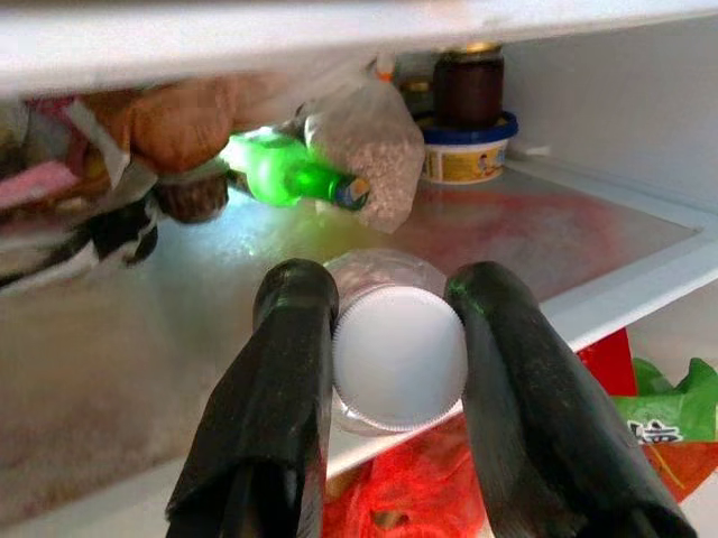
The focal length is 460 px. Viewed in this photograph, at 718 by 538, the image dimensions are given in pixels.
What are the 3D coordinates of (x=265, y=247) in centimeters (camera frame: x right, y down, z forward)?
(-7.4, -1.9, 35.5)

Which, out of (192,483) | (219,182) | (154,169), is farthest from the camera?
(219,182)

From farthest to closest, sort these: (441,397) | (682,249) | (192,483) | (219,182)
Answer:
(219,182)
(682,249)
(441,397)
(192,483)

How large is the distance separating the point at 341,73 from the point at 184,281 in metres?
0.22

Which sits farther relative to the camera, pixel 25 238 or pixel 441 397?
pixel 25 238

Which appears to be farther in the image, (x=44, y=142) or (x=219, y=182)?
(x=219, y=182)

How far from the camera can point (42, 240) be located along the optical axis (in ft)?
1.01

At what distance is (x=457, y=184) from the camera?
0.44 metres

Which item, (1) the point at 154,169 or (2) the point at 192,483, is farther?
(1) the point at 154,169

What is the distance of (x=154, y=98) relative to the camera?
0.32 m

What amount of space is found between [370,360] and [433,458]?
0.746 ft

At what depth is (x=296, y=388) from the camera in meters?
0.06

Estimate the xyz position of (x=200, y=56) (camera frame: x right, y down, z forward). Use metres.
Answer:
(-0.029, -0.039, 0.083)

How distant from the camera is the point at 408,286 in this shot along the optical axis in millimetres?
93

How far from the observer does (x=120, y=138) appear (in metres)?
0.32

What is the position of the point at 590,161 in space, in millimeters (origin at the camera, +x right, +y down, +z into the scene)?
(201, -97, 400)

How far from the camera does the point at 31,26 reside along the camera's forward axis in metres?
0.07

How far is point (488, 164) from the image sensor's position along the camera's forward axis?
1.425 feet

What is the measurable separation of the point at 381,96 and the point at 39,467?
354 mm

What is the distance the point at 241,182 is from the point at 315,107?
98mm

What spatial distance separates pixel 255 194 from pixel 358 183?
0.378 feet

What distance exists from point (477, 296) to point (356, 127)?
32.7 centimetres

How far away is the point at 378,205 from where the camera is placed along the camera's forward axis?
1.221 feet
